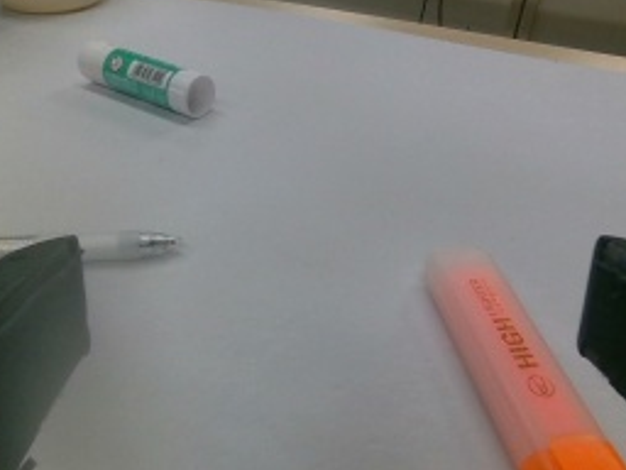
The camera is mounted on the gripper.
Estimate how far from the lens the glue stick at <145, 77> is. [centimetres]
30.6 cm
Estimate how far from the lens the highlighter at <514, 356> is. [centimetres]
15.3 cm
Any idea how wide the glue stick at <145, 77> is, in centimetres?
2.6 cm
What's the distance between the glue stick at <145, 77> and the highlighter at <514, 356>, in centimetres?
24.4 cm
